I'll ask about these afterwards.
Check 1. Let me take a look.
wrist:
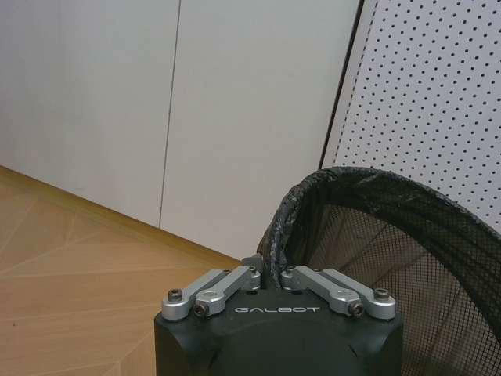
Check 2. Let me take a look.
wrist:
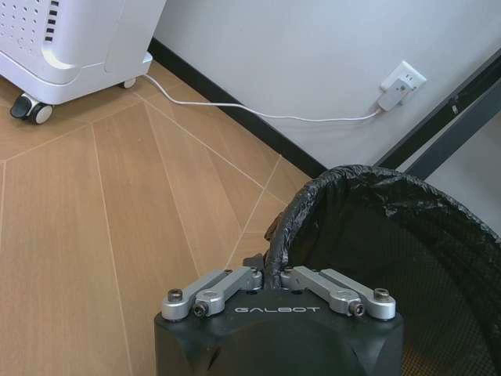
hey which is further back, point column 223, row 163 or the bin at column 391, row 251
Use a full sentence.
Of point column 223, row 163 and the bin at column 391, row 251, the more remote from the camera is point column 223, row 163.
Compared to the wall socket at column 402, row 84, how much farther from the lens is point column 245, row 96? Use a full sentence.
The front-to-back separation from the wall socket at column 402, row 84 back to point column 245, row 96 is 6.1 inches.
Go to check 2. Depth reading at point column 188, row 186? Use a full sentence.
The distance between the lens and point column 188, row 186 is 26.7 inches.
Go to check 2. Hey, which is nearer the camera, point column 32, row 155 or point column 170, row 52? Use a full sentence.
Measured from the camera, the closer of point column 32, row 155 and point column 170, row 52 is point column 32, row 155.
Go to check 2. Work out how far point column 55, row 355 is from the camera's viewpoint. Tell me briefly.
The depth at point column 55, row 355 is 14.0 inches.
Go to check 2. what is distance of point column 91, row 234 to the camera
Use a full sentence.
The camera is separated from point column 91, row 234 by 18.9 inches.
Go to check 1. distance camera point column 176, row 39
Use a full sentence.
Relative to the camera, point column 176, row 39 sits at a depth of 28.1 inches.
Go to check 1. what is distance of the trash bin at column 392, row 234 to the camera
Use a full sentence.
The depth of the trash bin at column 392, row 234 is 10.7 inches.
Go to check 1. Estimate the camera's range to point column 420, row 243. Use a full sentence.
The distance between the lens and point column 420, row 243 is 10.4 inches.
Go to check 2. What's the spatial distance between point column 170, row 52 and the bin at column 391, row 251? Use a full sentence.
As the crow flies, point column 170, row 52 to the bin at column 391, row 251 is 36.3 inches.
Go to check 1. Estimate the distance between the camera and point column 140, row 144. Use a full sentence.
The camera is separated from point column 140, row 144 by 32.8 inches.
